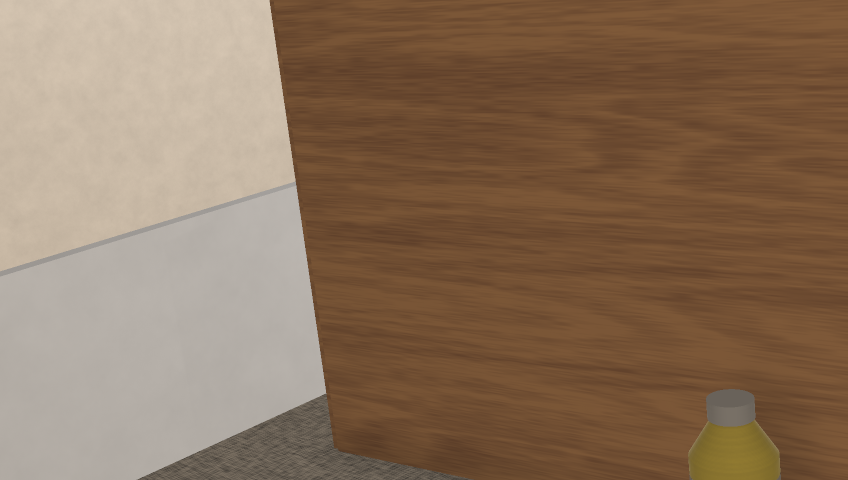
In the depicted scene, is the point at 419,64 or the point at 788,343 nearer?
the point at 788,343

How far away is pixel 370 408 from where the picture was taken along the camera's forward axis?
3.596ft

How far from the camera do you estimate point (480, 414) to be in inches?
40.35

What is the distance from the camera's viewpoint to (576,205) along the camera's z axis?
918mm

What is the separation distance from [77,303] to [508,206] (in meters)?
0.600

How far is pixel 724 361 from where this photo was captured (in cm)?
88.2

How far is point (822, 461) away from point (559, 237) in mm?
234

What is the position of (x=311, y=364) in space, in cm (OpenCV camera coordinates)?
(-13.8, 15.3, 160.7)

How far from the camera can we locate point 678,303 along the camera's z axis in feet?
2.922

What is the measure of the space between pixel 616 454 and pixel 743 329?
0.495ft

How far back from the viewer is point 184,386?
1475 millimetres

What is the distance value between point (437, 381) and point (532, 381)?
3.61 inches

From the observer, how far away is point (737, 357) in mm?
875

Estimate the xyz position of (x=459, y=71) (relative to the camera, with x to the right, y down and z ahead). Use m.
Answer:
(0.026, -0.122, 0.946)

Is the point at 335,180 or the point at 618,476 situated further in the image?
the point at 335,180

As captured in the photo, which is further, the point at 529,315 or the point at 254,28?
the point at 254,28

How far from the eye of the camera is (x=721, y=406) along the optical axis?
819mm
